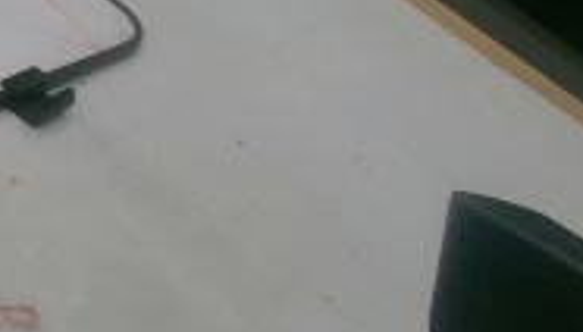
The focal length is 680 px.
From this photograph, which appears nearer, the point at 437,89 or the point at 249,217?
the point at 249,217

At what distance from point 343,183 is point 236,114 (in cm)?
4.9

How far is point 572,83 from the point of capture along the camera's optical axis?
5.797ft

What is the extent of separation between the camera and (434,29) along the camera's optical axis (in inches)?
17.42

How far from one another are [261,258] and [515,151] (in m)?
0.199

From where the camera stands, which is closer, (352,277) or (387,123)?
(352,277)

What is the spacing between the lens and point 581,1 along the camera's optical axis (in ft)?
5.572

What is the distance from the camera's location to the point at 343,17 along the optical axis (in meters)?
0.389

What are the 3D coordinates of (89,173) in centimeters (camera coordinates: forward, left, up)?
(20.4, 6.2, -0.2)

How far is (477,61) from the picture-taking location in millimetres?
443

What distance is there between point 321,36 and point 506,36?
60.44 inches

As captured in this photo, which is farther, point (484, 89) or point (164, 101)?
point (484, 89)

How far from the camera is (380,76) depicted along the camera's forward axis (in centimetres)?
35.8

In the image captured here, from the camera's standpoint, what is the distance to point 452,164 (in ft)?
1.087

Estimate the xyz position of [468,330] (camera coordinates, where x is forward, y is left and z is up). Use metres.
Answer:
(0.101, -0.024, -0.023)

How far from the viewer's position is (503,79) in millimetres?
440

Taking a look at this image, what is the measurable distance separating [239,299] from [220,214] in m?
0.033

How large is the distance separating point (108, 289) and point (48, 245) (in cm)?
2.0

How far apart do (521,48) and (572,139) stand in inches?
56.68

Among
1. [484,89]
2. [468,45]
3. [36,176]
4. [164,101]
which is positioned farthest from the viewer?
[468,45]

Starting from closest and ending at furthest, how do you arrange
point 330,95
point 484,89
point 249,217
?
1. point 249,217
2. point 330,95
3. point 484,89

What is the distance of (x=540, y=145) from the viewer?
397 millimetres

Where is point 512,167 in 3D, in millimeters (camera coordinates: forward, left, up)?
(361, -105, -2)
